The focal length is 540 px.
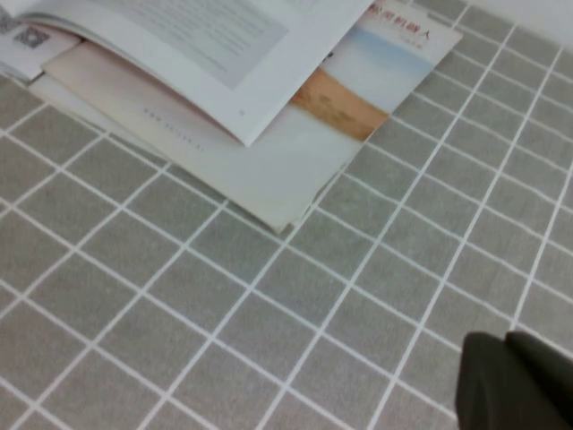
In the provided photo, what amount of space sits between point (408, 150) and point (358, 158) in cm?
4.3

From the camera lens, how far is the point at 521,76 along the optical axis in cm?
48.7

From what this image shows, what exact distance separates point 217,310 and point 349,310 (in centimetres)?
7.9

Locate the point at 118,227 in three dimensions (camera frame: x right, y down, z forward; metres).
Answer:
(-0.101, 0.000, 0.331)

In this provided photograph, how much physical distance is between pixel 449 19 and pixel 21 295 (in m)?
0.437

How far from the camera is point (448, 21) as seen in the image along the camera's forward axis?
0.513m

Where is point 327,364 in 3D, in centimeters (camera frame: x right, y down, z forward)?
(2.4, 7.8, 30.7)

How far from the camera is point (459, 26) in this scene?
512mm

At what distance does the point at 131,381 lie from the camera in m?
0.284

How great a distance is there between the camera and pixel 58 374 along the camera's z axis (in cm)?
28.0

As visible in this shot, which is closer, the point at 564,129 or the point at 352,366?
the point at 352,366

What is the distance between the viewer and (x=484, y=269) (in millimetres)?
362

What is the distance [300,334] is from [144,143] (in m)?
0.167

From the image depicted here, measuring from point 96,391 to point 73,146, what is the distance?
0.535 feet

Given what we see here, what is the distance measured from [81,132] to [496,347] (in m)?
0.325

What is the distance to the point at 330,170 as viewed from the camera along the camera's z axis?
0.383 meters

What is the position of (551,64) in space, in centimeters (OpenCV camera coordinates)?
(24.6, -15.0, 50.5)

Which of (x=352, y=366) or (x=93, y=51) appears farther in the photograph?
(x=93, y=51)

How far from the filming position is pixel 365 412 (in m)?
0.296

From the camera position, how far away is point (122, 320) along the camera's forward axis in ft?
0.985

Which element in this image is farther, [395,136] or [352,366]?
[395,136]
